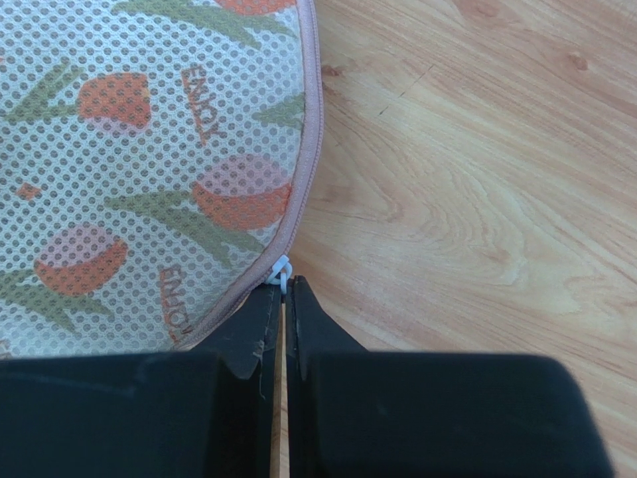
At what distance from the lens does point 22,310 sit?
0.129m

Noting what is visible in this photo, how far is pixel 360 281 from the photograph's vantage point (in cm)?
18.7

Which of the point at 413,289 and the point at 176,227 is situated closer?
the point at 176,227

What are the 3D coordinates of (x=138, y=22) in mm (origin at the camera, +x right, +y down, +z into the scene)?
(-54, -65, 123)

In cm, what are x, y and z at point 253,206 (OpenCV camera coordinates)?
(-2.0, -1.0, 12.8)

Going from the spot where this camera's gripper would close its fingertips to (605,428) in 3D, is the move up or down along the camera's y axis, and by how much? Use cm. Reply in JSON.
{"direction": "down", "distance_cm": 6.5}

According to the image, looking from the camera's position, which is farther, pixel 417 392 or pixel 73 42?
pixel 73 42

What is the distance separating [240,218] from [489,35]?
0.141 metres

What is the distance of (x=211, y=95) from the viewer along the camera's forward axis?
12.4 cm

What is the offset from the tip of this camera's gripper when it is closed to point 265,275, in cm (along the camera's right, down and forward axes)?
(-0.5, -0.5, -1.9)

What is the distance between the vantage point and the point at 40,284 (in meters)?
0.129

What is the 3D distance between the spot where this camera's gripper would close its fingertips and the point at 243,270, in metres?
0.024

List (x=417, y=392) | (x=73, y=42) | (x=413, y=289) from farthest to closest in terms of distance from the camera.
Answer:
(x=413, y=289) > (x=73, y=42) > (x=417, y=392)

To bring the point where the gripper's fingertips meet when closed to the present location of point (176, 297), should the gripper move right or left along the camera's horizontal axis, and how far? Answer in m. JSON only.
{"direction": "left", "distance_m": 0.033}

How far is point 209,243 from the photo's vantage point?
129mm

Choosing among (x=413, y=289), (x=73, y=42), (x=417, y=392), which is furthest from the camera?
(x=413, y=289)

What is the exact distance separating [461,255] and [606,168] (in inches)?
2.86

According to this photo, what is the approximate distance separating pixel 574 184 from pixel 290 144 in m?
0.134

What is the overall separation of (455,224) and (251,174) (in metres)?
0.101

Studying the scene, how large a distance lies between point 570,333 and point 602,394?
30 mm

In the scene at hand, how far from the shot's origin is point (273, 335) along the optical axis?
9.4 cm

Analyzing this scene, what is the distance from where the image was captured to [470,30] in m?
0.189

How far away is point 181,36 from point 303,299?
85mm

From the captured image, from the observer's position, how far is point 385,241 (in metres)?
0.187

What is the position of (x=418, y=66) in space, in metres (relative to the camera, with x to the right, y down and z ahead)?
(0.043, -0.075, 0.188)

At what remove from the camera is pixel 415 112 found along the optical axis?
7.39 inches

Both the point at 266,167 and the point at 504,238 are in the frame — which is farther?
the point at 504,238
